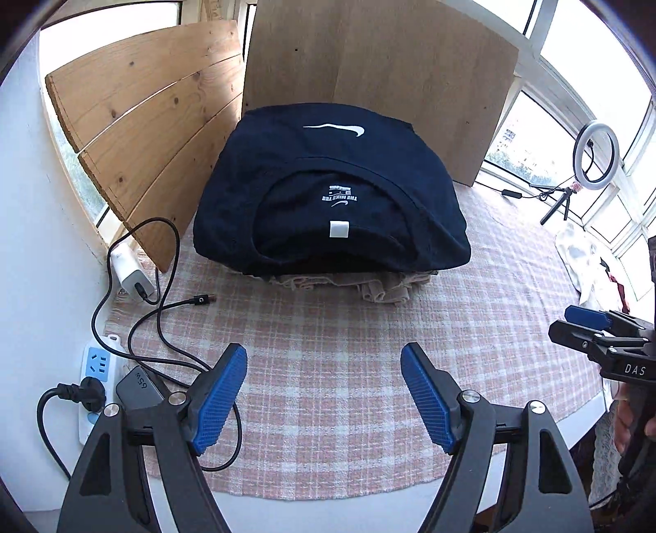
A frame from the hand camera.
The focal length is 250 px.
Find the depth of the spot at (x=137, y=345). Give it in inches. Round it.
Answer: 8 in.
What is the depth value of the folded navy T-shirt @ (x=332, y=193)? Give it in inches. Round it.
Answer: 9 in.
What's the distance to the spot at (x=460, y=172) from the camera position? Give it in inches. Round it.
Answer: 20 in.
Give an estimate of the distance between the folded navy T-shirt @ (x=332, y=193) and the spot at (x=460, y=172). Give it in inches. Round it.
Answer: 18 in.
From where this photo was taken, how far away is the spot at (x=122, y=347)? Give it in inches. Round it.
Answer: 8 in.
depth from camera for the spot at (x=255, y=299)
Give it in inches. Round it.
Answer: 11 in.
